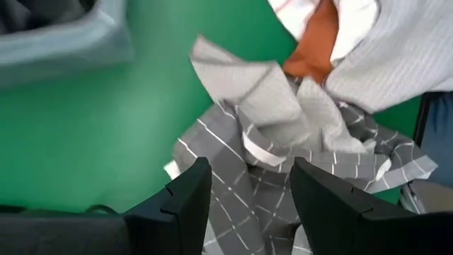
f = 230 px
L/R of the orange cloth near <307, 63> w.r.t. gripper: right
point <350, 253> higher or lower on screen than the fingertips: lower
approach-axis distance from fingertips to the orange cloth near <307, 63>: 21 cm
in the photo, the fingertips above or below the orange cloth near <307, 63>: below
